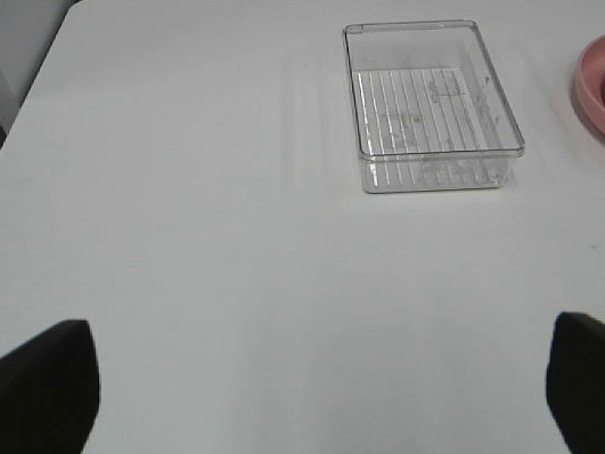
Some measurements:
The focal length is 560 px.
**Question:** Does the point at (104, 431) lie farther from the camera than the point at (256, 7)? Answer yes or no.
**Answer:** No

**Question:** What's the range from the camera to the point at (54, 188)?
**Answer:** Approx. 493 mm

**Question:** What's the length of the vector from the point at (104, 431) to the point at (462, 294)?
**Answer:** Approx. 257 mm

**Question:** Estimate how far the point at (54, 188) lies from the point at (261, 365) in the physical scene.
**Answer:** Approx. 250 mm

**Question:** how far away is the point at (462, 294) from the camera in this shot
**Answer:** Approx. 414 mm

